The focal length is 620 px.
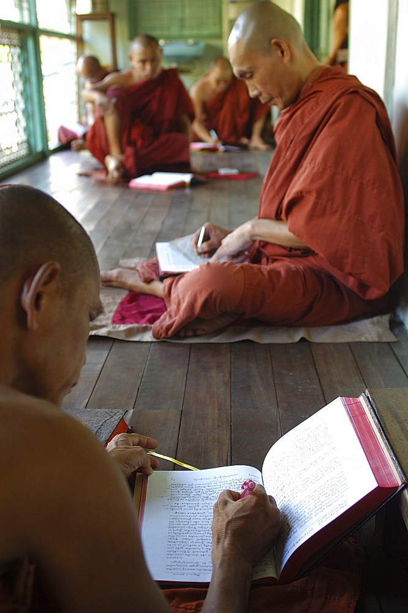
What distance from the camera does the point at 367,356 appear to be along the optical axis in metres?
2.06

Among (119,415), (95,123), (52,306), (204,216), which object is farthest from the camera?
(95,123)

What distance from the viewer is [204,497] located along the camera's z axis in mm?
1248

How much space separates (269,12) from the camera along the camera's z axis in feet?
7.42

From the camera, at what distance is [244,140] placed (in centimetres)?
722

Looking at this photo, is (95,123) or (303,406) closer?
(303,406)

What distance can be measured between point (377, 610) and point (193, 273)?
4.52 ft

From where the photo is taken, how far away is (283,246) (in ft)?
7.75

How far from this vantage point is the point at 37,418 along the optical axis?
24.6 inches

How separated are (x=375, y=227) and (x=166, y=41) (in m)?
9.01

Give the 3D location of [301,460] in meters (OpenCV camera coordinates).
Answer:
(0.19, 0.30, 1.19)

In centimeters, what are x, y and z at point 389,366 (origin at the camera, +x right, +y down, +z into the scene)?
(60, 19, 199)

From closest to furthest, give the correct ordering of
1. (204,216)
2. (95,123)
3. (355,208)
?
(355,208)
(204,216)
(95,123)

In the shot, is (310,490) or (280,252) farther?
(280,252)

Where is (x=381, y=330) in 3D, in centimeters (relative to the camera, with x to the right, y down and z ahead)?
(63, 8, 221)

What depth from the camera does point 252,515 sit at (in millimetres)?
1092

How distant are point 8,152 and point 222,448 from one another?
15.4ft

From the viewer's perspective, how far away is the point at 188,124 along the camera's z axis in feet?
18.8

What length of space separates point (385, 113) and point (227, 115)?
525 cm

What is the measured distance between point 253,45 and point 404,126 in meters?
0.65

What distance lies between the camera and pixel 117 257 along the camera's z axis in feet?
10.3

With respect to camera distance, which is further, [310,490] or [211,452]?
[211,452]

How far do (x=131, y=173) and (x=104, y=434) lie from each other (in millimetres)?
4115
